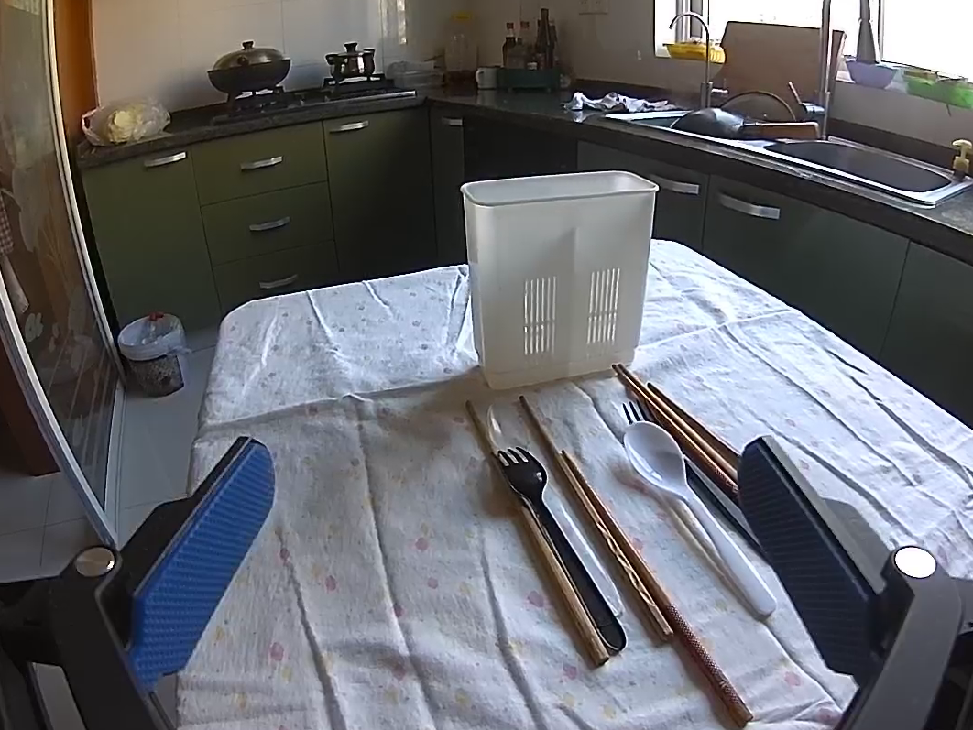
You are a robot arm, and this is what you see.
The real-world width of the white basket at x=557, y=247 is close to 0.139 m.
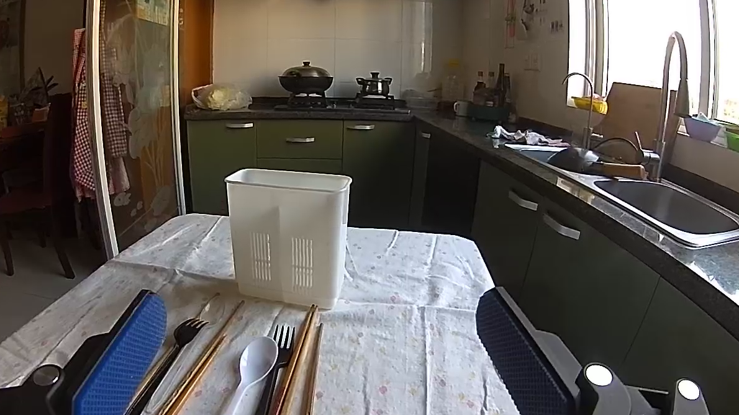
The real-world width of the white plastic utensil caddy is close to 0.138 m.
